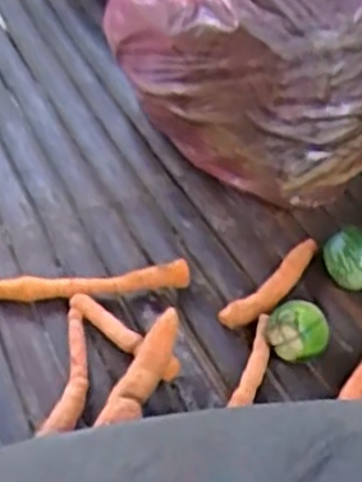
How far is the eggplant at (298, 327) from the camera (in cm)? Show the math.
Endpoints: (265, 332), (330, 332)
Actual size ~ 4.2 cm
Apparent size = 330 - 265 = 65 px
Focal length ~ 820 px
Depth = focal length * actual size / apparent size = 820 * 4.2 / 65 = 53.0 cm
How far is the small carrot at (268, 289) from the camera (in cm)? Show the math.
Endpoints: (225, 326), (317, 247)
Actual size ~ 8.7 cm
Apparent size = sqrt((317 - 225)**2 + (326 - 247)**2) = 121 px
Depth = focal length * actual size / apparent size = 820 * 8.7 / 121 = 59.0 cm
